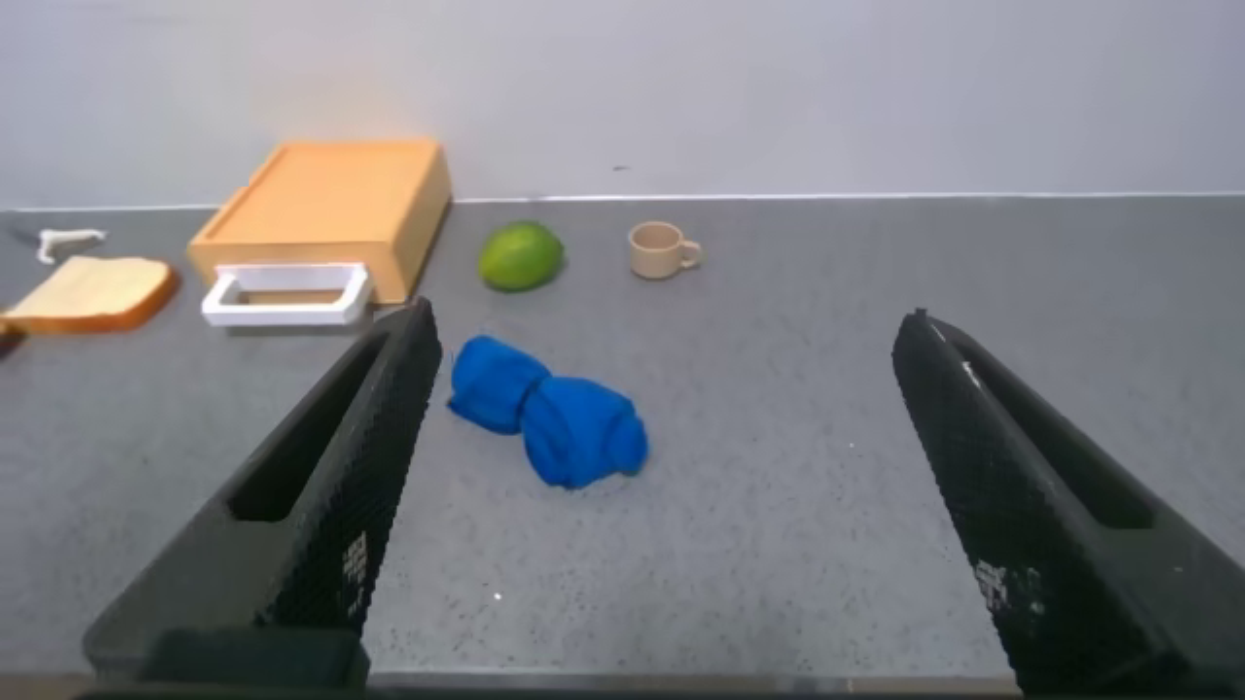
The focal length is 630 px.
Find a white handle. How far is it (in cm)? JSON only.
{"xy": [335, 275], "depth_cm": 60.5}
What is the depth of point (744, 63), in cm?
67.6
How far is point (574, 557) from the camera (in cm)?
43.3
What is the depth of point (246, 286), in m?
0.616
